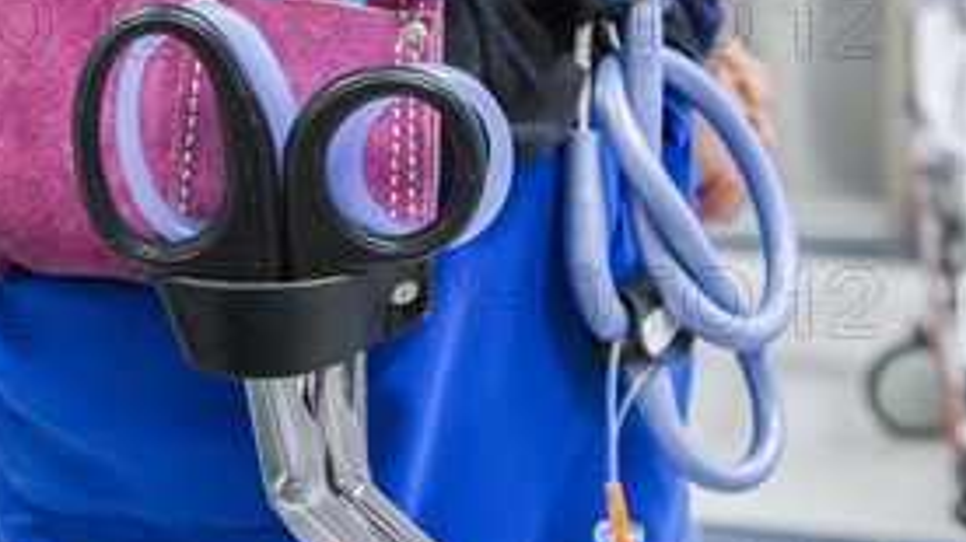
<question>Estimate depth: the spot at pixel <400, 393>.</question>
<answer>415 millimetres.</answer>
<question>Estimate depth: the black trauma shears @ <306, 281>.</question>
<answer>363 millimetres.</answer>
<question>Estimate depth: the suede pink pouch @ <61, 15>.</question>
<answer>407 millimetres.</answer>
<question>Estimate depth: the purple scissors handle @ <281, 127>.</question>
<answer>364 millimetres.</answer>
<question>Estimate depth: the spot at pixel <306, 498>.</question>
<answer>386 millimetres.</answer>
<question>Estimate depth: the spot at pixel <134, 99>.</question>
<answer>381 millimetres.</answer>
